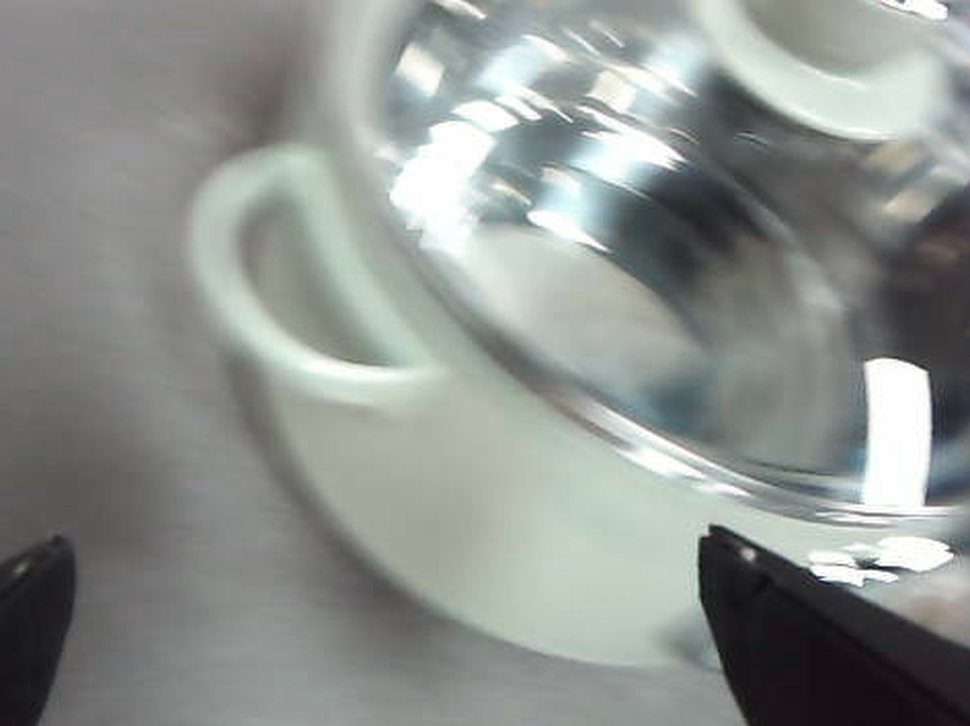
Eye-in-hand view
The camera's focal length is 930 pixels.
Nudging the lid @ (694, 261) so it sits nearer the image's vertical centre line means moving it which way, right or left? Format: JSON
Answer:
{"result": "left"}
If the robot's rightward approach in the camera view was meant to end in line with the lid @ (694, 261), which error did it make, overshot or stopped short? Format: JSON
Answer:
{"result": "stopped short"}
